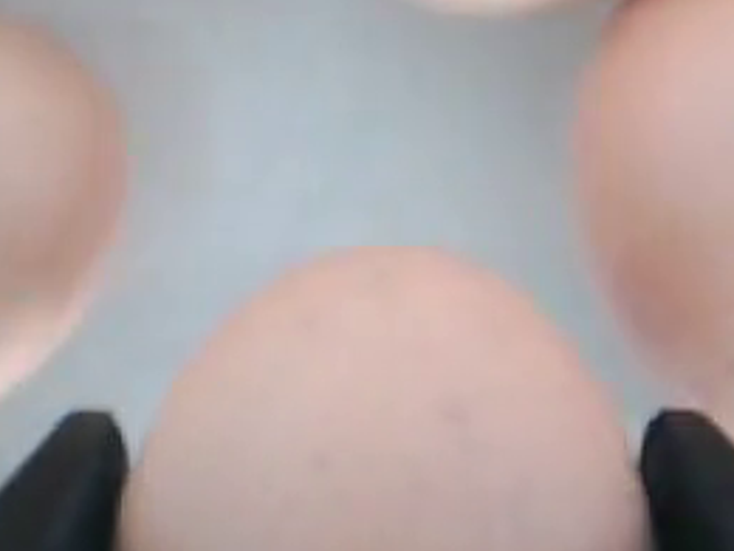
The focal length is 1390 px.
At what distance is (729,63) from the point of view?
12.4cm

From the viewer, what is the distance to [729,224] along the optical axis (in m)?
0.123

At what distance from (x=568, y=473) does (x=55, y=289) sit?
2.50 inches

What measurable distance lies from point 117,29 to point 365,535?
0.320 ft

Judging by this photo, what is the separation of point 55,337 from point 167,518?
5.1 cm

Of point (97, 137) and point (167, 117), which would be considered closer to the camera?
point (97, 137)

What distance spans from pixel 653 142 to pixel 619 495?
0.039 m

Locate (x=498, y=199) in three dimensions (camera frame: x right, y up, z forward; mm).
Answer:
(16, 9, 169)

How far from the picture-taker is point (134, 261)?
0.577 feet

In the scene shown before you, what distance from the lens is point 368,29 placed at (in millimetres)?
167

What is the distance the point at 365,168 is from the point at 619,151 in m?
0.048

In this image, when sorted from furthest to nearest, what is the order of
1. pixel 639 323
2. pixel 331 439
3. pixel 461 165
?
pixel 461 165 → pixel 639 323 → pixel 331 439

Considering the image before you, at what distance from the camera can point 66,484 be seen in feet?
0.331

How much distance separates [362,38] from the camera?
16.7 cm

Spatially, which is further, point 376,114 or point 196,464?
point 376,114

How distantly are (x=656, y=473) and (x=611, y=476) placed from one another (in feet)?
0.044

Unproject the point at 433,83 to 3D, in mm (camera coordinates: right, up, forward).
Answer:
(8, 23, 167)

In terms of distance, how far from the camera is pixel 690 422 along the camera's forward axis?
116 mm

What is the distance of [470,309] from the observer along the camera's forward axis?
102mm

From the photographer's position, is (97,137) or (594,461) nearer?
(594,461)

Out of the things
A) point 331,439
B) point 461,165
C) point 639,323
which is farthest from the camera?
point 461,165

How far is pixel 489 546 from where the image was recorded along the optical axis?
91 mm

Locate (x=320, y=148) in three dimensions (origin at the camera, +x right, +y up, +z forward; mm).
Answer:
(-6, 16, 170)
